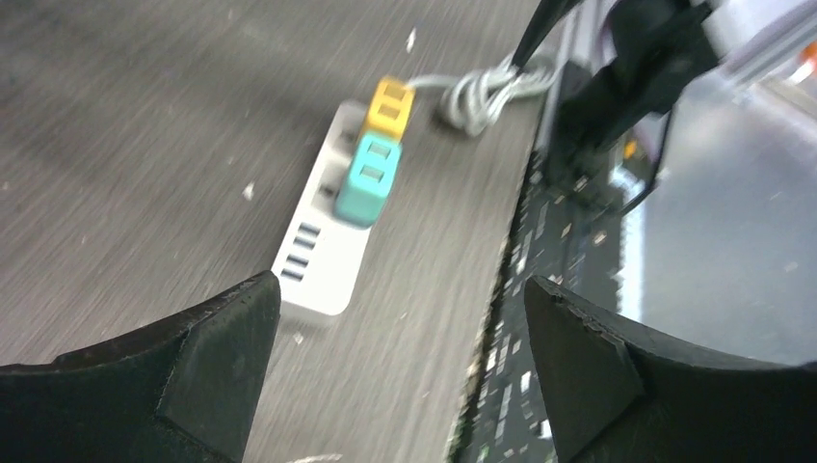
between the white power strip at (322, 261) and the yellow plug at (390, 105), the one closer to the fingertips is the white power strip.
The sideways direction that takes the gripper away from the teal plug at (366, 177) is right.
